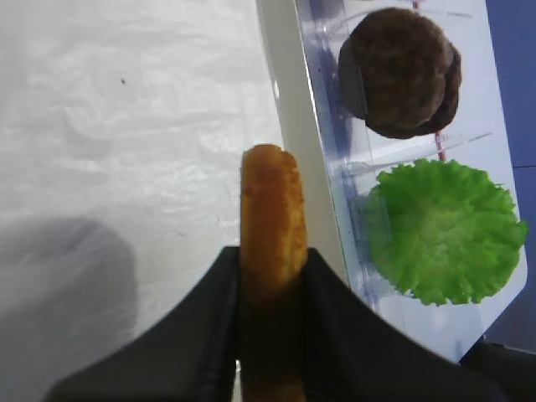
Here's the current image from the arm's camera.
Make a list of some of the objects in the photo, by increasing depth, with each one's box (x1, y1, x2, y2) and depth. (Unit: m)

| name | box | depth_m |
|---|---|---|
| green lettuce | [363, 159, 528, 305] | 0.316 |
| clear plastic tray | [296, 0, 492, 308] | 0.348 |

